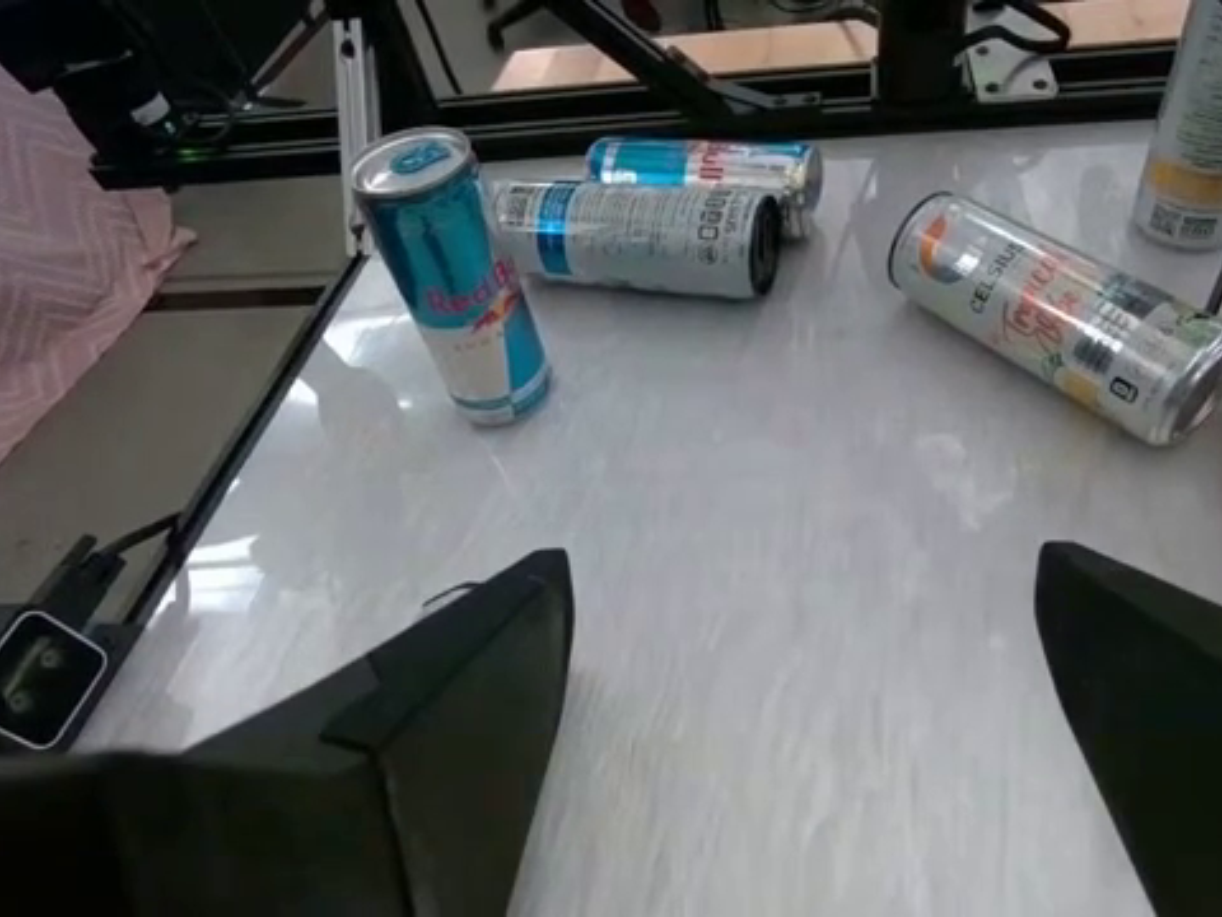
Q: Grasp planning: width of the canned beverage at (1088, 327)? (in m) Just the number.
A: 0.054
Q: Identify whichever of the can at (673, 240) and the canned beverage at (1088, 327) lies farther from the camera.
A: can
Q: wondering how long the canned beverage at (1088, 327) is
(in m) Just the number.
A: 0.160
